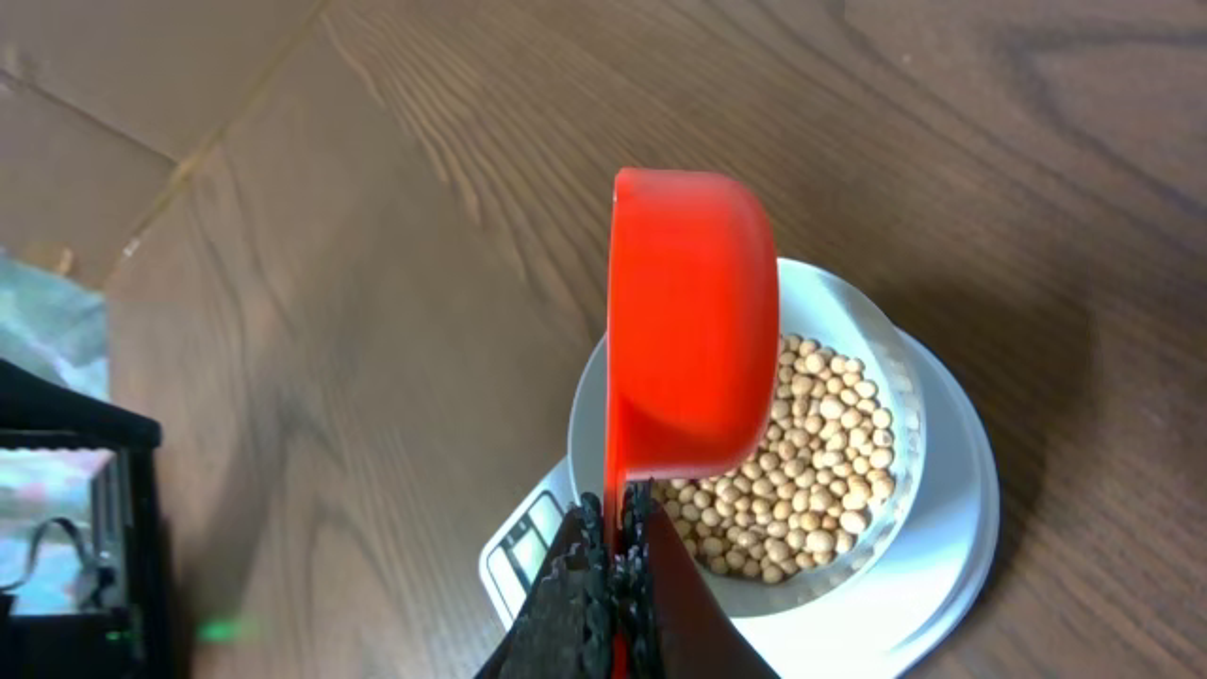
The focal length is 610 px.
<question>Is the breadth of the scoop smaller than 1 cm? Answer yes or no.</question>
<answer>No</answer>
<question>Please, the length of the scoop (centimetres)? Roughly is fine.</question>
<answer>5 cm</answer>
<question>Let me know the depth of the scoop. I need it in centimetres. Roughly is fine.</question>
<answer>9 cm</answer>
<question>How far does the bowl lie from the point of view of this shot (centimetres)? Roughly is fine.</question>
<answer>21 cm</answer>
